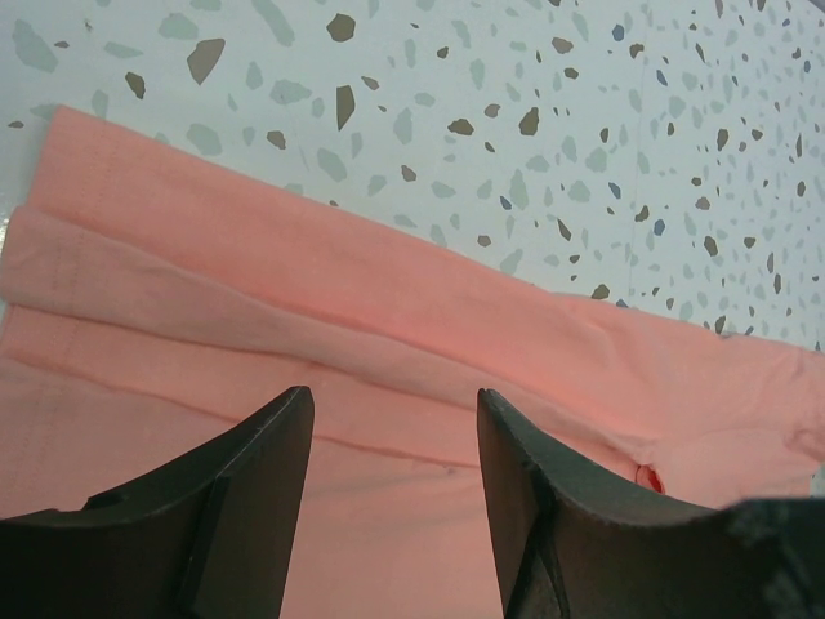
quick check: the pink cloth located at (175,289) left or right of the tool tip
left
Approach-axis distance from fingertips to the pink cloth, please. [mm] Just the number.
86
